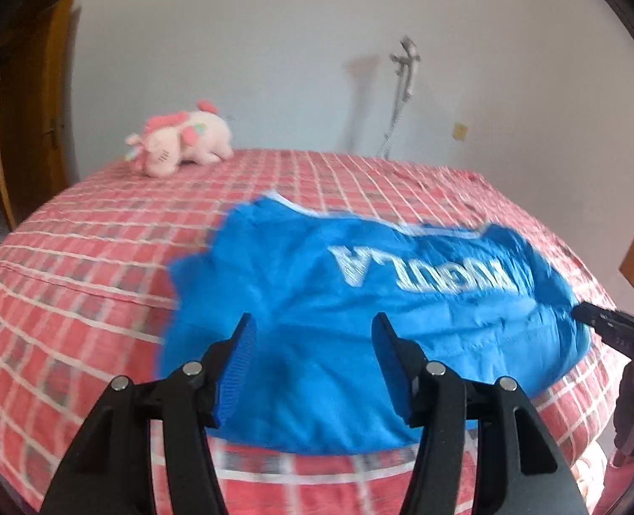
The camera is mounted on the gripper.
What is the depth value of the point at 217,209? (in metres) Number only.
0.402
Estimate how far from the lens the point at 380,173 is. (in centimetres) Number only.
68.7
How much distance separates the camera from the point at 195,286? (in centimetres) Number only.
17.3
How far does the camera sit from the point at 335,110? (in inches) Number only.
43.7
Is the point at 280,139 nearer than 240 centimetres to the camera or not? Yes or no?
yes
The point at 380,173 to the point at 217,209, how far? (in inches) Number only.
18.6
